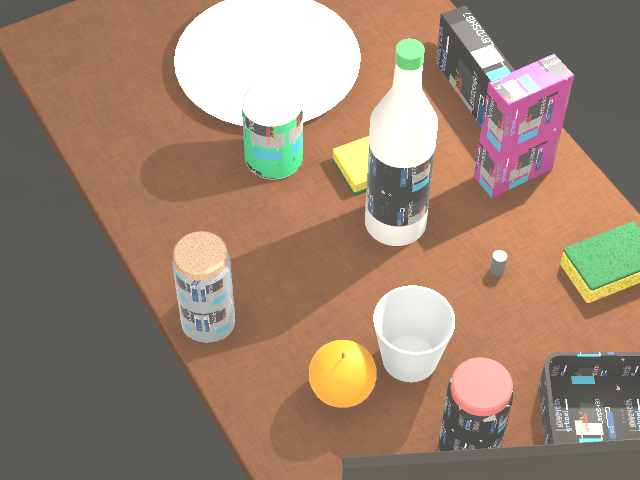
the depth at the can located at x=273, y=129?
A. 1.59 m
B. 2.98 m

A

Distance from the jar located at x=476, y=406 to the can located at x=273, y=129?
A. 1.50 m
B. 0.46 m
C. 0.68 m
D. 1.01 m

B

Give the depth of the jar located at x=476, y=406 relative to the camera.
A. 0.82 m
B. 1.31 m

B

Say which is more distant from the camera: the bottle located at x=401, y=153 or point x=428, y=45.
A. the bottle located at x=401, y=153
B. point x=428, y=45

B

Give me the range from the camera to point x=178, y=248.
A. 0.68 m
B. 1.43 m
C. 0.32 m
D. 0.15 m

B

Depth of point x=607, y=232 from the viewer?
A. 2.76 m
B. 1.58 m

B

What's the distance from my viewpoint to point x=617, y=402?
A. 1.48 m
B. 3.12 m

A

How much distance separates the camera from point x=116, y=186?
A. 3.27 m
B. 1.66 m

B

